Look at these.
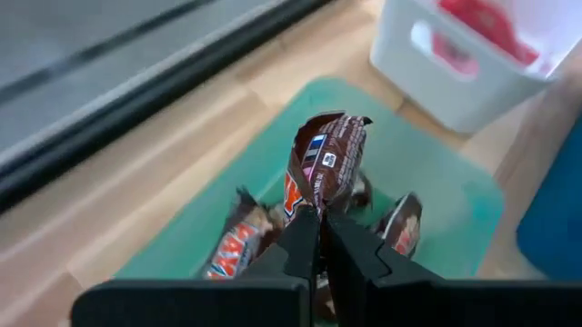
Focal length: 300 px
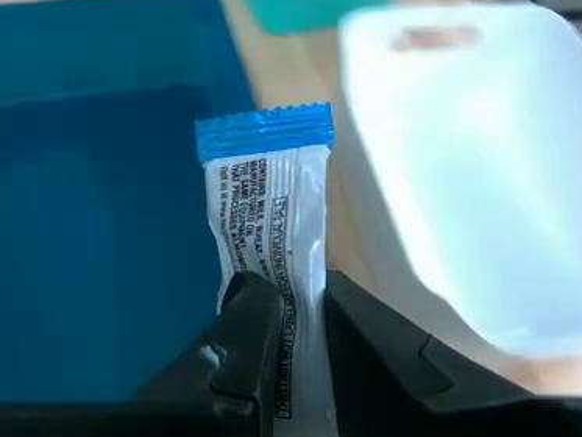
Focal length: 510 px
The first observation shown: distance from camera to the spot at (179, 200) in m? The camera is 0.204 m from the spot at (179, 200).
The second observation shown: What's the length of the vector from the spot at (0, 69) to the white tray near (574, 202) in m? They're about 0.350 m apart.
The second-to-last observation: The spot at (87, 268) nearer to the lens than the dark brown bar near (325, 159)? no
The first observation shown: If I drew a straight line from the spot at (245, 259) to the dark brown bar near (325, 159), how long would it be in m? I get 0.063 m.
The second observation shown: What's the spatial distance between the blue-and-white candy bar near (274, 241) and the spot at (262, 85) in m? Roughly 0.262 m.
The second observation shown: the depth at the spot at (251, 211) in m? 0.112 m, roughly.
